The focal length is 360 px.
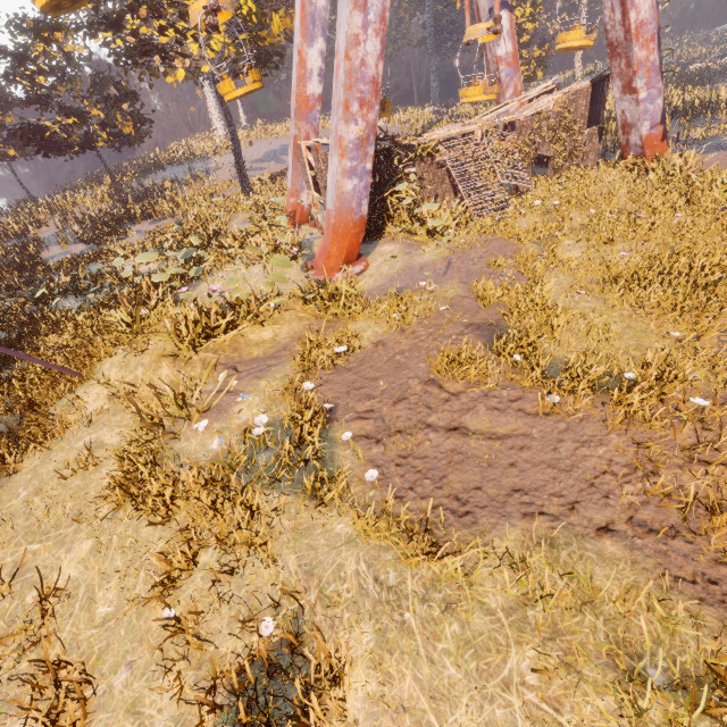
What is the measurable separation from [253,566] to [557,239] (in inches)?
516

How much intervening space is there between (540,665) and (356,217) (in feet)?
40.8

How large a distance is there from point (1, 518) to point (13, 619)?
2164 millimetres

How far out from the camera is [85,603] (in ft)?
17.1

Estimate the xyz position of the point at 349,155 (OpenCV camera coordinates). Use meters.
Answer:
(-0.47, -6.83, 11.91)

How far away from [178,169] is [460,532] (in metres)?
46.5

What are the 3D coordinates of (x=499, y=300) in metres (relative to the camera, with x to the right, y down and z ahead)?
(3.64, -1.69, 9.73)

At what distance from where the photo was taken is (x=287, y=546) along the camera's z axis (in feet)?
15.4

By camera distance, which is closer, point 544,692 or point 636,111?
point 544,692

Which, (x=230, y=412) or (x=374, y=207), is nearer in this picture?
(x=230, y=412)

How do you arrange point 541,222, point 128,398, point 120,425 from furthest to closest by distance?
point 541,222, point 120,425, point 128,398

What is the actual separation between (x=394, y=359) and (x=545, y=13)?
3198 inches

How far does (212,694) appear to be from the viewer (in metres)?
3.83

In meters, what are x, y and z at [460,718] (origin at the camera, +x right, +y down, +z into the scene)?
(0.83, 3.04, 3.11)

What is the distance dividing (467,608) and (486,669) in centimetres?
50

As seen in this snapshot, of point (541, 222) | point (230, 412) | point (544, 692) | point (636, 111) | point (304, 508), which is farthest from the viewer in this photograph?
point (636, 111)

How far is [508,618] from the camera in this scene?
11.9 ft

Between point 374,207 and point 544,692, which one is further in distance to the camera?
point 374,207

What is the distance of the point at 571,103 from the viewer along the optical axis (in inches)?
647

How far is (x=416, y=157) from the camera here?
15.2 meters

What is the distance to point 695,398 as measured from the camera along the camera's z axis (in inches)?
209

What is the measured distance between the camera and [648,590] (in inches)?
151

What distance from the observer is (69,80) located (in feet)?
87.1
